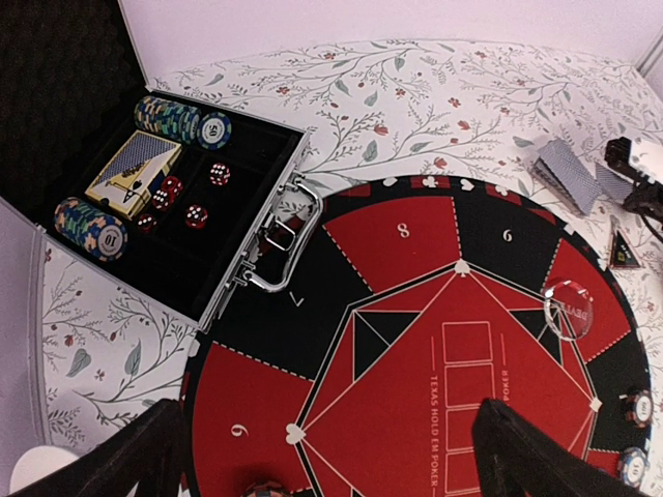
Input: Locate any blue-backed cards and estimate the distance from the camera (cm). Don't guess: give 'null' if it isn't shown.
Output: (568, 172), 33.4 cm
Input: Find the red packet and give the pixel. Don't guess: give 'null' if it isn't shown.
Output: null
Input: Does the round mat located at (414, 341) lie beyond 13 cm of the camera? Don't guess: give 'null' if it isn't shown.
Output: Yes
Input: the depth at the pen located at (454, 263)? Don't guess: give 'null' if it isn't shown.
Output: null
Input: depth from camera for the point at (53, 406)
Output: 23.3 cm
